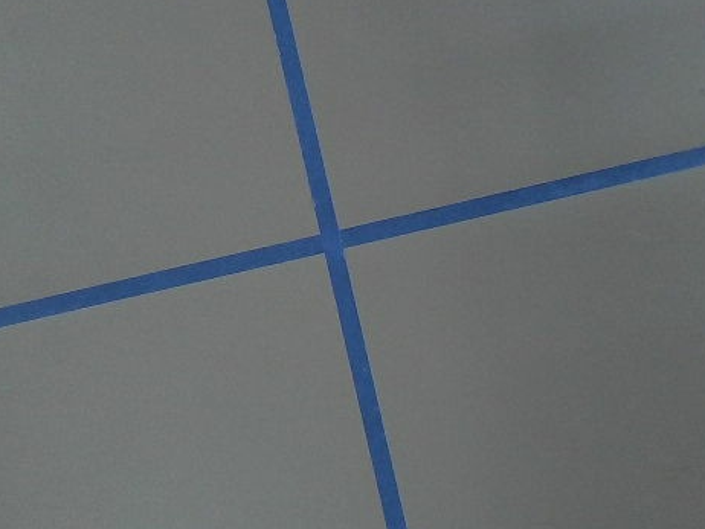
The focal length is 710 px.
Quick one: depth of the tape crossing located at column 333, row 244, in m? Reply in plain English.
Seen from the camera, the tape crossing located at column 333, row 244 lies at a depth of 0.372 m.
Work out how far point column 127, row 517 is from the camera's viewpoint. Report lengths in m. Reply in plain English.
The depth of point column 127, row 517 is 0.373 m.
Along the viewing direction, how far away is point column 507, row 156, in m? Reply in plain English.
From the viewpoint of this photo, point column 507, row 156 is 0.369 m away.
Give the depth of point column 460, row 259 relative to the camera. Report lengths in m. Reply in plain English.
The z-distance from the camera to point column 460, row 259 is 0.369 m.
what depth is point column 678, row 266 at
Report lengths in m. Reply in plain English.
From the lens, point column 678, row 266 is about 0.365 m away.
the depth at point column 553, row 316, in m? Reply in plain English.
Relative to the camera, point column 553, row 316 sits at a depth of 0.367 m.
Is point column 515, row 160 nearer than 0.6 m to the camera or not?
Yes.
